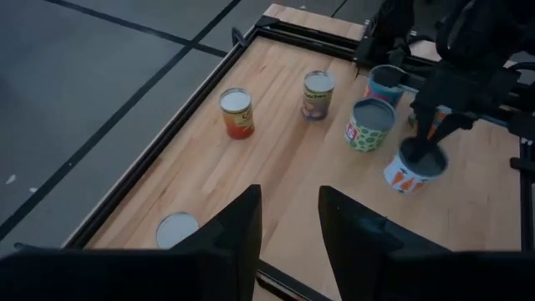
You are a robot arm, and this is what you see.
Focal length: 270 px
Query: Forward distance along the approach axis, fingertips to the green-labelled can @ (369, 124), in inches?
Result: 11 inches
Query: What is the distance between the camera and the carrot-labelled can @ (415, 164), in inches?
Result: 14 inches
Query: Left or right of the claw is the carrot-labelled can @ (415, 164)?
Result: right
